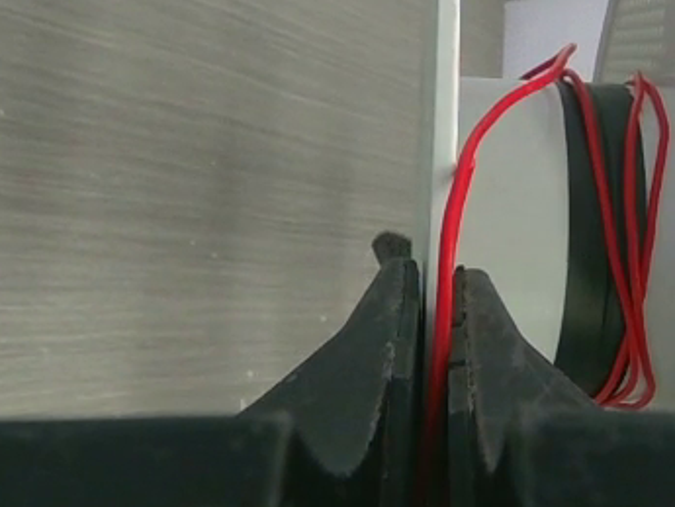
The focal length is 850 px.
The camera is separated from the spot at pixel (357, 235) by 28.6 in.
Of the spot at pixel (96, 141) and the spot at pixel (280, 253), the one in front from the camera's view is the spot at pixel (96, 141).
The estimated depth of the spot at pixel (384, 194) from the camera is 29.8 in.
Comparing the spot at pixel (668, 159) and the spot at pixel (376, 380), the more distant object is the spot at pixel (668, 159).
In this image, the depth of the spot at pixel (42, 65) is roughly 19.5 in.
